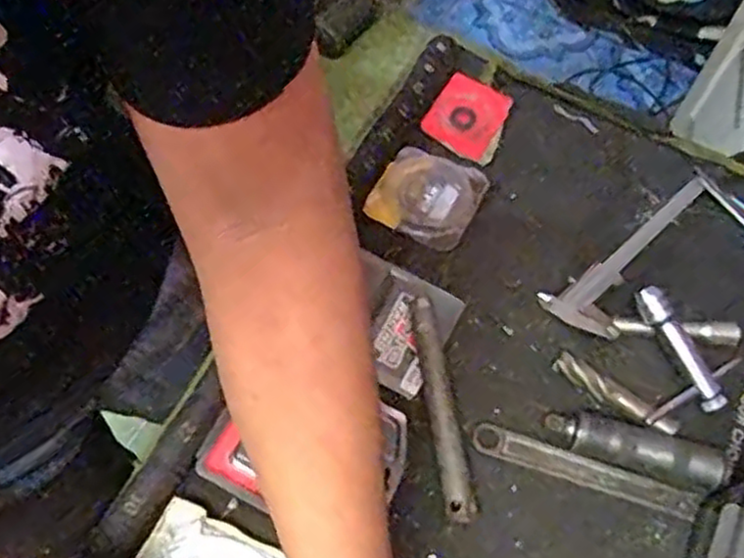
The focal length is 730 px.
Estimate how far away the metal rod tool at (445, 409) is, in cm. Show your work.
Opposite edges: (419, 296), (464, 523)
True span across the line of sight: about 18.4 cm
Span in pixels = sqrt((464 - 419)^2 + (523 - 296)^2) = 231 px
Distance = focal length * true span / span in pixels = 730 * 18.4 / 231 = 58.1 cm
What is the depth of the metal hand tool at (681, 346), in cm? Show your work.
Opposite edges: (642, 288), (716, 411)
True span across the line of sight: about 11.7 cm
Span in pixels = sqrt((716 - 642)^2 + (411 - 288)^2) = 144 px
Distance = focal length * true span / span in pixels = 730 * 11.7 / 144 = 59.3 cm
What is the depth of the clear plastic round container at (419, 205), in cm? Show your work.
Opposite edges: (382, 174), (472, 219)
True span across the line of sight: about 9.4 cm
Span in pixels = sqrt((472 - 382)^2 + (219 - 174)^2) = 101 px
Distance = focal length * true span / span in pixels = 730 * 9.4 / 101 = 67.9 cm
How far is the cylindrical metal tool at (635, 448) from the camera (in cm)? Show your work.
Opposite edges: (543, 422), (725, 476)
True span across the line of sight: about 14.5 cm
Span in pixels = sqrt((725 - 543)^2 + (476 - 422)^2) = 190 px
Distance = focal length * true span / span in pixels = 730 * 14.5 / 190 = 55.7 cm
